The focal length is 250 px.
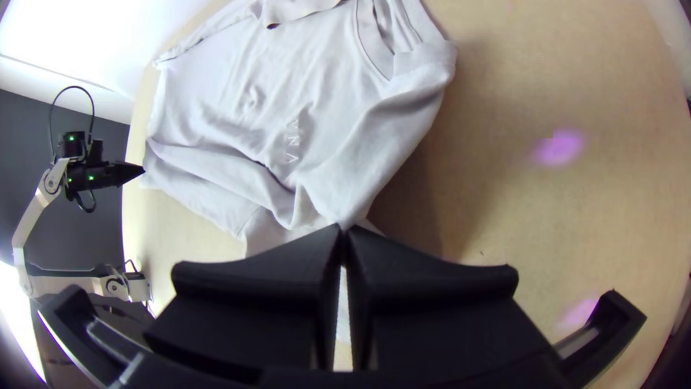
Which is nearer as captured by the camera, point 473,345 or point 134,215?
point 473,345

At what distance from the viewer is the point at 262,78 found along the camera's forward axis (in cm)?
26.4

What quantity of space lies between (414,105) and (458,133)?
0.159ft

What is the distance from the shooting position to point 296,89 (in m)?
0.235

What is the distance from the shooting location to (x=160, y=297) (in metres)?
0.354

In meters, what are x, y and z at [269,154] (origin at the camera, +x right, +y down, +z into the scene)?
(-0.067, -0.009, 0.214)

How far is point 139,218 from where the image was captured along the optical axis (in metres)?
0.432

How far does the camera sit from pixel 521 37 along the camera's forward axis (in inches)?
5.63

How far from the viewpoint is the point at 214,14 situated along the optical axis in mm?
378

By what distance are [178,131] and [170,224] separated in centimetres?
15.8

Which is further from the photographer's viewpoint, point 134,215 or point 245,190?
point 134,215

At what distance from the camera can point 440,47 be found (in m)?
0.155

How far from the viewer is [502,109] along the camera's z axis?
0.489 feet

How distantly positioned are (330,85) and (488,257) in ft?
0.631

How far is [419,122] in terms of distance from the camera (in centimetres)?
13.7

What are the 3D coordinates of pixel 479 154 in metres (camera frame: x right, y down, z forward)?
(0.094, -0.007, 0.154)

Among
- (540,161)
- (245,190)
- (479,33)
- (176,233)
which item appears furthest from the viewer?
(176,233)

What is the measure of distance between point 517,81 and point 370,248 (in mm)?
167

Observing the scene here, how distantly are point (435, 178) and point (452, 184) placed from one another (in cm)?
1.3

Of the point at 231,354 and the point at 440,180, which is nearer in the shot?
the point at 231,354

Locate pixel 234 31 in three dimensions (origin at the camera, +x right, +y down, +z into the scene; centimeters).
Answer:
(-17.4, -21.1, 32.4)

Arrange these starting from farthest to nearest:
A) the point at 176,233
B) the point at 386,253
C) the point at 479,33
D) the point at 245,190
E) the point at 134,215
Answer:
the point at 134,215 → the point at 176,233 → the point at 245,190 → the point at 479,33 → the point at 386,253

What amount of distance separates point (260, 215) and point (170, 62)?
19.26 inches
